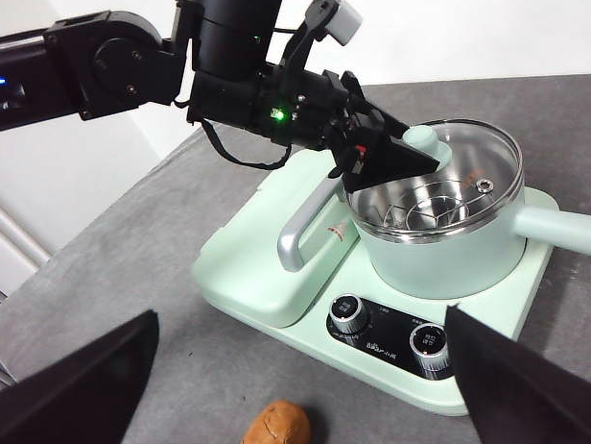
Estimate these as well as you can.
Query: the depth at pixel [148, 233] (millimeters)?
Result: 800
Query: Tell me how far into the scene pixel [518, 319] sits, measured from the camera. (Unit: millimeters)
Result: 360
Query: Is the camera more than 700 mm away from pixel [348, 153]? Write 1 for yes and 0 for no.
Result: 0
